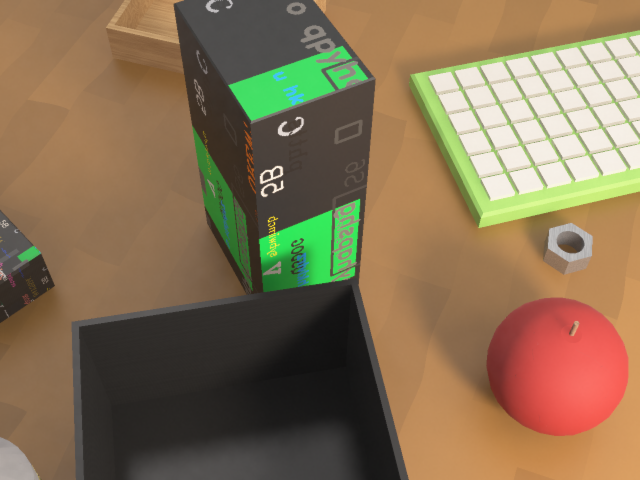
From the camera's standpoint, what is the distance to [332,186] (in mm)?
424

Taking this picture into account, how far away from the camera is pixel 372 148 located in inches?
22.95

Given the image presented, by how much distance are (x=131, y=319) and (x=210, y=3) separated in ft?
0.495

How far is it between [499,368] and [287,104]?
0.567 feet

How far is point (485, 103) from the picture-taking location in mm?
585

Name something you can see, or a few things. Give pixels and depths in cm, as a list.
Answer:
- nut (570,239): 53.3 cm

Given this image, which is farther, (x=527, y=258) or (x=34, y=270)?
(x=527, y=258)

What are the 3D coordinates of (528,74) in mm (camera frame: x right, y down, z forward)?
(143, -114, 603)

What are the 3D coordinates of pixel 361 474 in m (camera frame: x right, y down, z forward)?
(0.021, 0.119, 0.447)

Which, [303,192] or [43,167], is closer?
[303,192]

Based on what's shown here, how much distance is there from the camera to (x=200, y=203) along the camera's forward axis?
55.4cm

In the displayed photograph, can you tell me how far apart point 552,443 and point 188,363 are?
0.195m

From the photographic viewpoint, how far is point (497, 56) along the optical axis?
2.090 feet

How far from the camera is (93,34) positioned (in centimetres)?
64.7

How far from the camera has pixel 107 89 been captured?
2.011 ft

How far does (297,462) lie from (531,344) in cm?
13.3

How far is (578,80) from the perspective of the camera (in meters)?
0.599

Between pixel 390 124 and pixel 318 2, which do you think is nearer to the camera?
pixel 390 124
